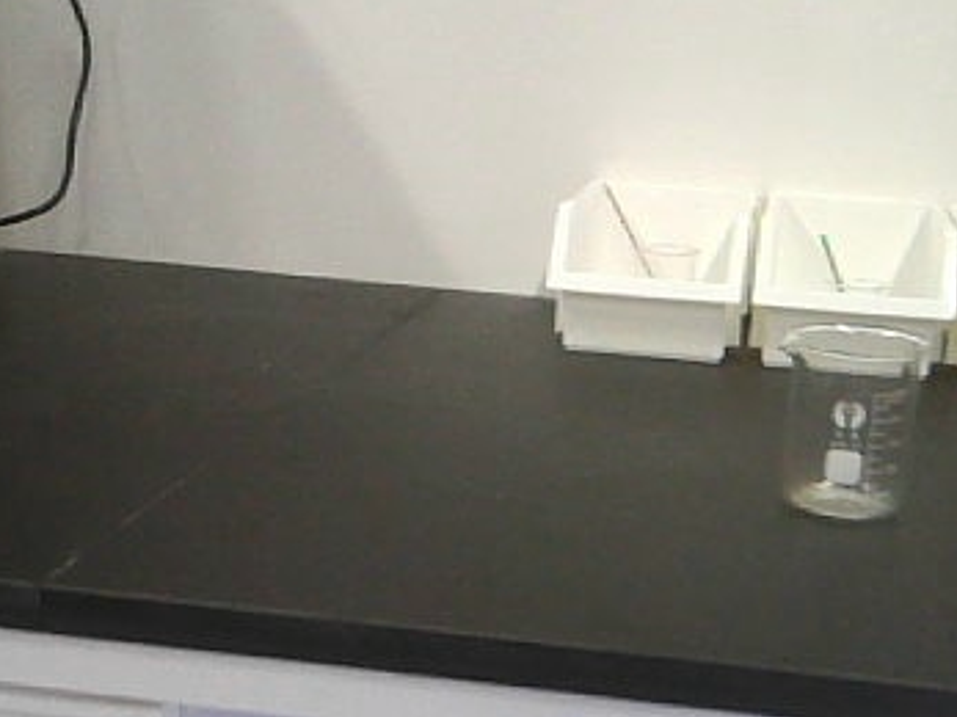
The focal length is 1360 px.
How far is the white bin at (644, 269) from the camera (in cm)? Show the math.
Real size ≈ 15.4 cm
Edges: (551, 261), (746, 278)
Apparent size = √((746 − 551)² + (278 − 261)²) = 196 px
Distance from the camera = focal length × real size ÷ apparent size = 1360 × 15.4 ÷ 196 = 106.9 cm
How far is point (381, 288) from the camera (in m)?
1.300
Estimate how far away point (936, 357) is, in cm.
109.5
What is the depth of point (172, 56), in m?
1.269
